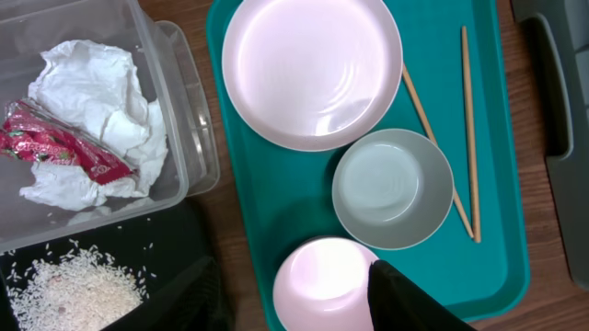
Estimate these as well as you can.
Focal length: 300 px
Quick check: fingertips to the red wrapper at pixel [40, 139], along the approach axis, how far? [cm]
About 21 centimetres
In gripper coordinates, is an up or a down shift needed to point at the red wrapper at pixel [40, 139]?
Down
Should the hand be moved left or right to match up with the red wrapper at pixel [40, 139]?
Left
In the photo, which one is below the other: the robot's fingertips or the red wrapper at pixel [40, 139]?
The robot's fingertips
